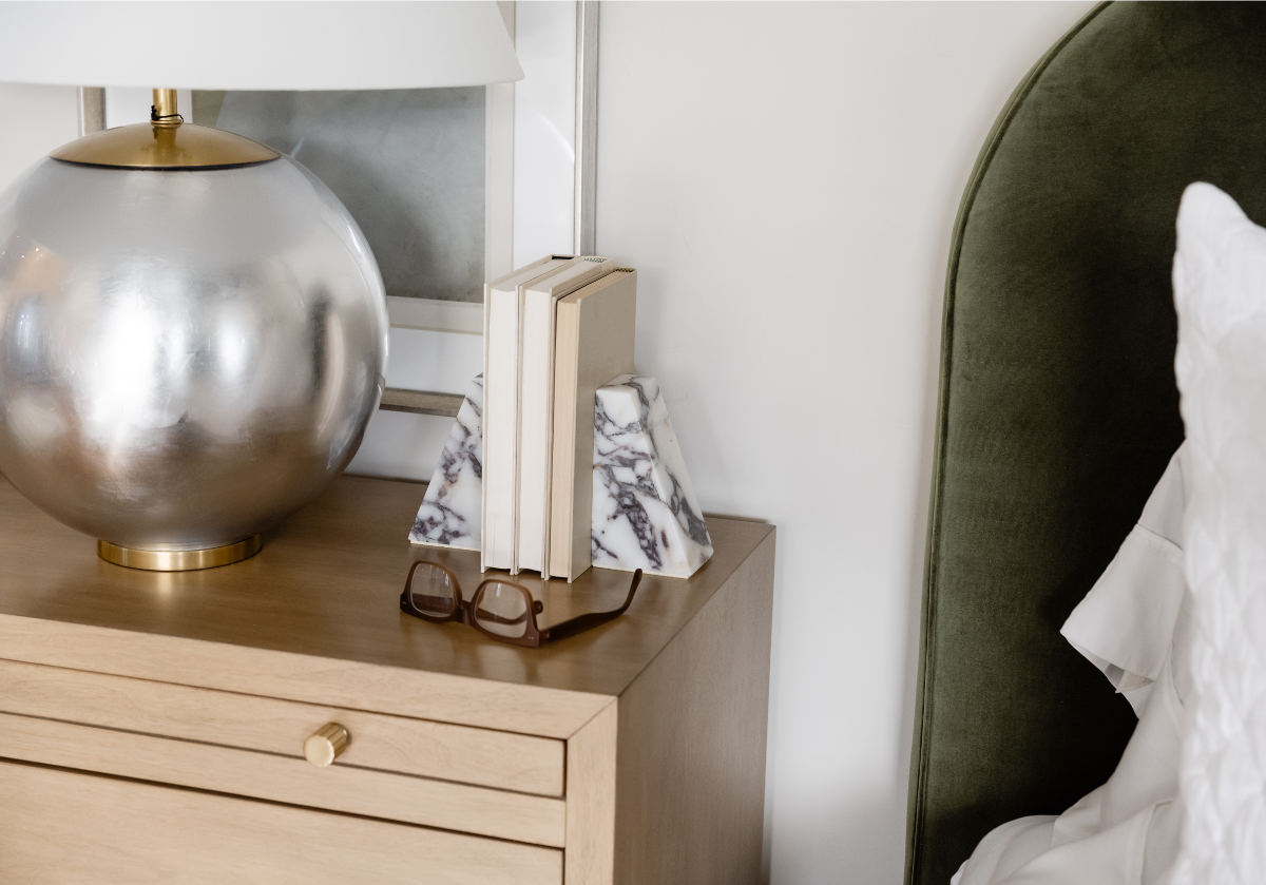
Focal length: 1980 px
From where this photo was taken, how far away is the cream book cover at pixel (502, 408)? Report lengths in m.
about 1.494 m
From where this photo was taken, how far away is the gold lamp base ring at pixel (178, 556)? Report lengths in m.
about 1.506 m
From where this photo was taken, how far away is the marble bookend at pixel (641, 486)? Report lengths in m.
about 1.514 m
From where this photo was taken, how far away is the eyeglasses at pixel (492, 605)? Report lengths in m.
about 1.423 m
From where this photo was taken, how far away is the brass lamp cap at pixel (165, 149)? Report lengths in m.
about 1.462 m
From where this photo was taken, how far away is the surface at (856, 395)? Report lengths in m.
about 1.648 m
